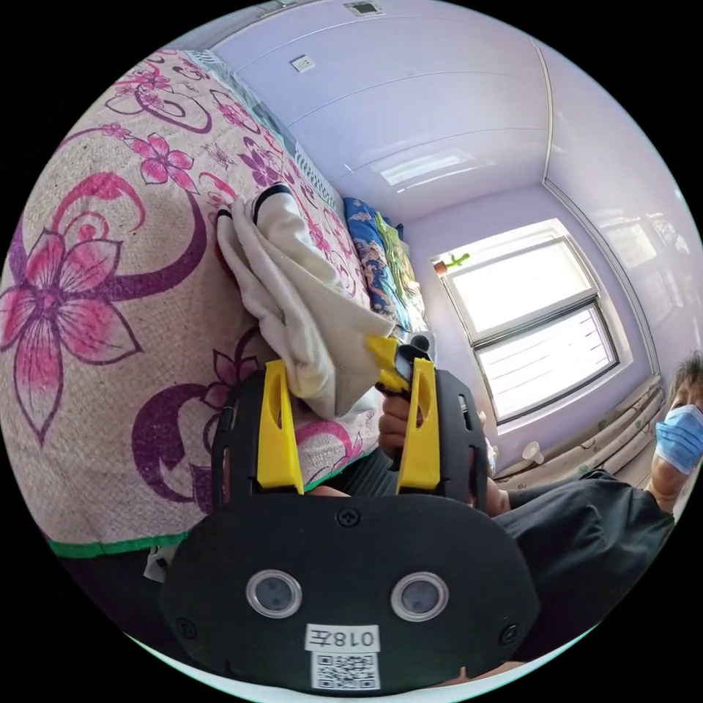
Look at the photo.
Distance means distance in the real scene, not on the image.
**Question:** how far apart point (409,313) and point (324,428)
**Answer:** Straight line: 98.2 centimeters.

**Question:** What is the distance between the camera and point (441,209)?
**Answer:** The camera is 166.5 centimeters from point (441,209).

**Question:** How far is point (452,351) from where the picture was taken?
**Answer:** About 150.1 centimeters.

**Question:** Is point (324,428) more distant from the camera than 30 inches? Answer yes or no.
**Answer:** No

